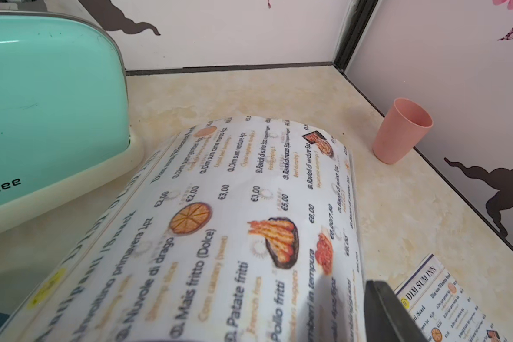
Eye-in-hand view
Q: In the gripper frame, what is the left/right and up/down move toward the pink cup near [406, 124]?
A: It's 7.1in right and 4.7in down in the gripper's frame.
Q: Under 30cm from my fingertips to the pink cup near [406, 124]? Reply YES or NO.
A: NO
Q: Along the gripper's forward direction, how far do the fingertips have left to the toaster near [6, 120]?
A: About 5.9in along the axis.
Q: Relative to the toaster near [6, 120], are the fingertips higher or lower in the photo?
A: The fingertips are lower in the photo.
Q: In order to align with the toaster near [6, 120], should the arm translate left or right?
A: Left, as far as I can tell.
